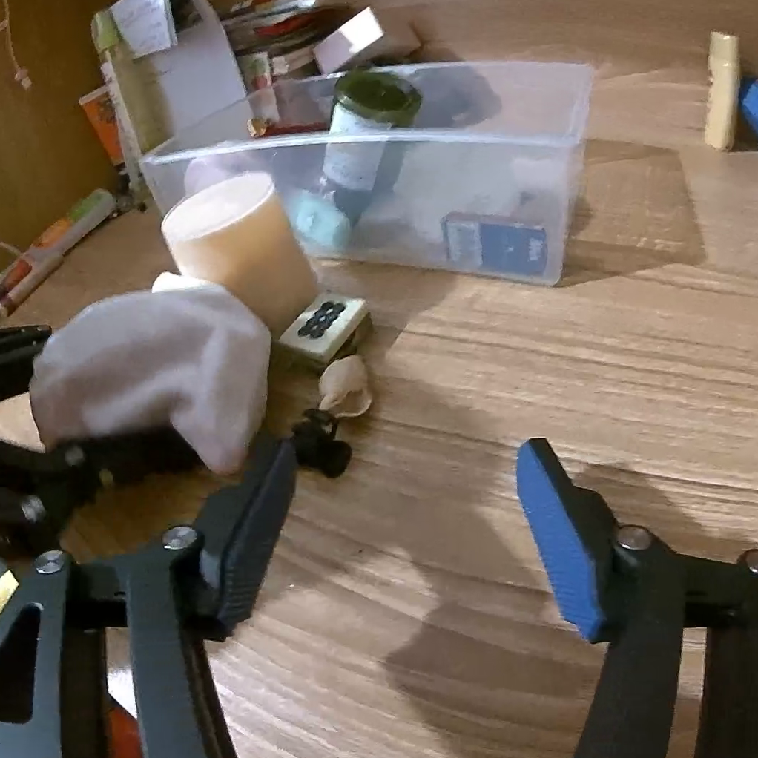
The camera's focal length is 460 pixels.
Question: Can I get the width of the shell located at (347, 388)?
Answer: 19mm

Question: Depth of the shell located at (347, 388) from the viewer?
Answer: 161mm

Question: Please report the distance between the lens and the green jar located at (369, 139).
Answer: 181mm

